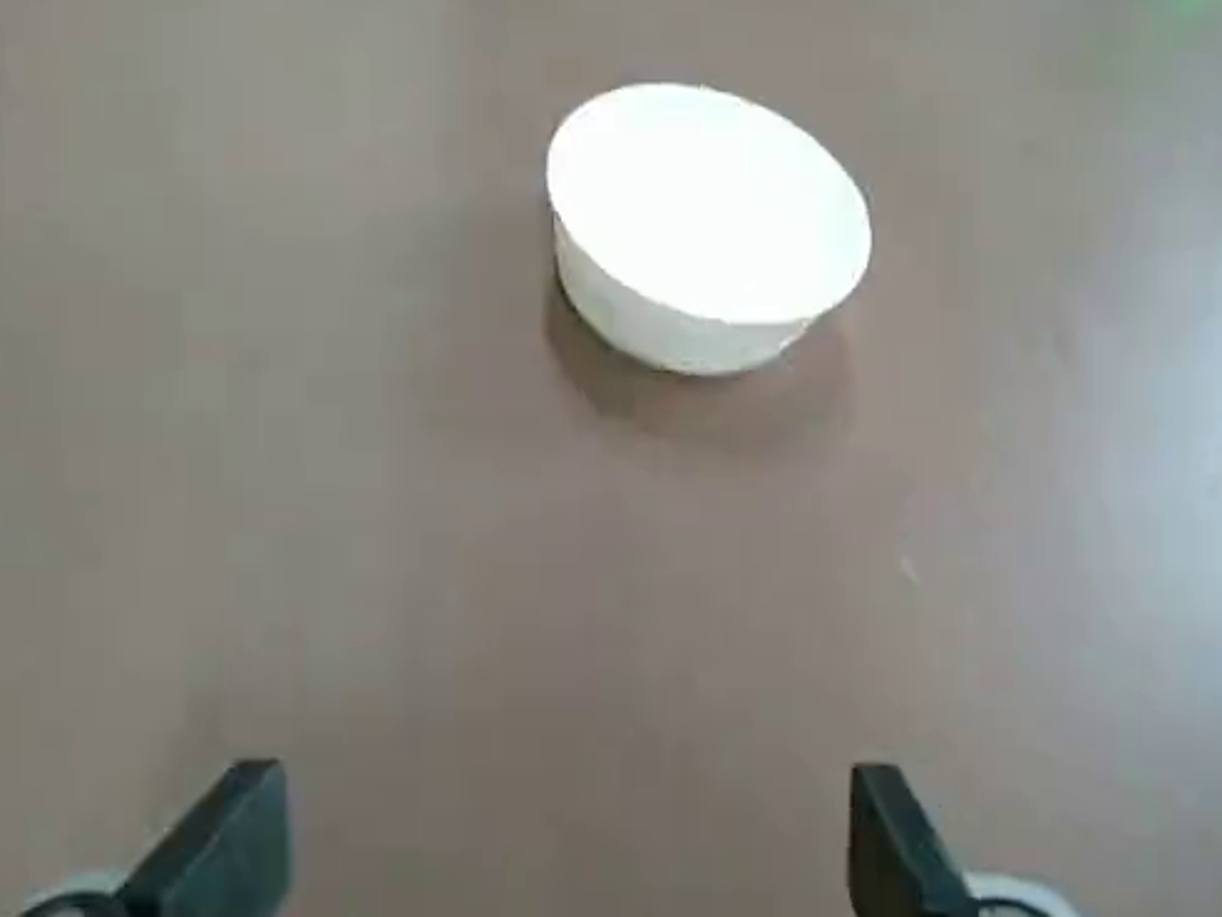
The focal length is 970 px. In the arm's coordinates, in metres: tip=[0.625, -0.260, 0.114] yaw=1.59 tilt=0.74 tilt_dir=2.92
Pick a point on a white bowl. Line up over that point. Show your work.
White bowl: pixel (709, 227)
Spot straight below the gripper: (509, 893)
Offset right in the image ≈ 0.054 m
Offset up in the image ≈ 0.228 m
Image right, in the arm's axes = (cos(yaw), sin(yaw)) = (cos(1.59), sin(1.59)) = (-0.019, 1.000)
Image up, in the arm's axes = (-sin(yaw), cos(yaw)) = (-1.000, -0.019)
Move = offset right * image right + offset up * image up = 0.054 * (-0.019, 1.000) + 0.228 * (-1.000, -0.019) = (-0.229, 0.050) m
Target = tip + move = (0.625, -0.260) + (-0.229, 0.050) = (0.396, -0.210) m
Distance to move = sqrt((-0.229)^2 + 0.050^2) = 0.234 m
Lined up before moving (within 0.02 m)? 0.234 >= 0.02, so no
